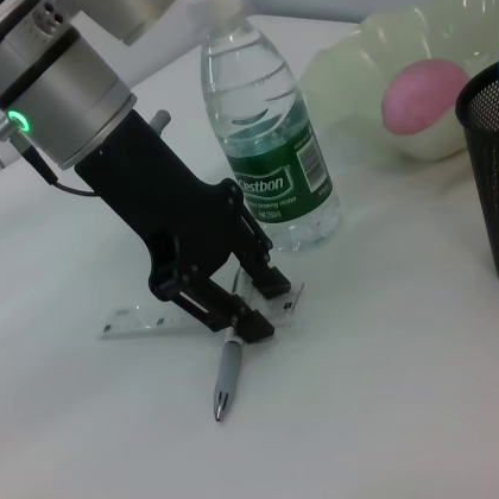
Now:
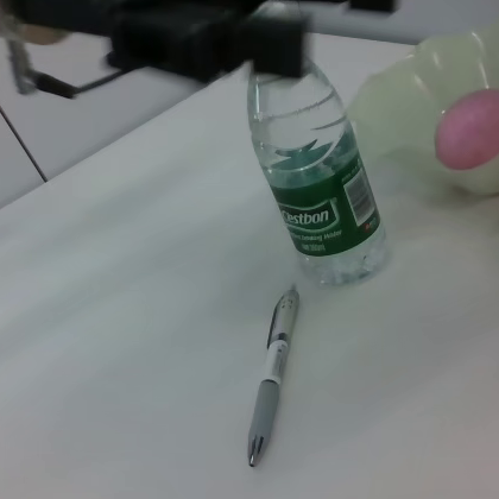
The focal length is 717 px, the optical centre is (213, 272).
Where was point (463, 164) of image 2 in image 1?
[409, 131]
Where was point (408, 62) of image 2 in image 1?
[354, 37]
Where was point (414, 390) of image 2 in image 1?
[367, 341]
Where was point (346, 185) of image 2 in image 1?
[298, 153]
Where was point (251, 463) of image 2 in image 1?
[217, 418]
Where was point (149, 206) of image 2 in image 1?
hidden
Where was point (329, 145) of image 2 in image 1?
[281, 115]
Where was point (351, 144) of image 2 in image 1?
[301, 114]
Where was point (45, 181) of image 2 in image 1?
[3, 167]
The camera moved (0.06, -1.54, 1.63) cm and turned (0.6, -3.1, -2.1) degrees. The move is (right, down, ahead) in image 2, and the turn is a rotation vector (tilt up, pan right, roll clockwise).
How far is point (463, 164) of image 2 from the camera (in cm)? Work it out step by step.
In image 1: (409, 131)
Lens distortion: small
Without the rotation = (409, 131) rotated by (-0.6, 3.1, 2.1) degrees = (456, 145)
Disparity in y = 145 - 164 = -19 px
Pixels from centre = 145 - 272 = -127 px
Depth = (focal length · move down - pixels from centre · move ahead) / disparity = (717 · (-1.54) - (-127) · 1.63) / (-19) = (-1104.18 - (-207.01)) / (-19) = -897.17 / (-19) = 47.2 cm
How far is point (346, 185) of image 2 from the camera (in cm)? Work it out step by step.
In image 1: (298, 153)
Lens distortion: small
Without the rotation = (298, 153) rotated by (-0.6, 3.1, 2.1) degrees = (342, 164)
Disparity in y = 164 - 185 = -21 px
Pixels from centre = 164 - 272 = -108 px
Depth = (focal length · move down - pixels from centre · move ahead) / disparity = (717 · (-1.54) - (-108) · 1.63) / (-21) = (-1104.18 - (-176.04)) / (-21) = -928.14 / (-21) = 44.2 cm
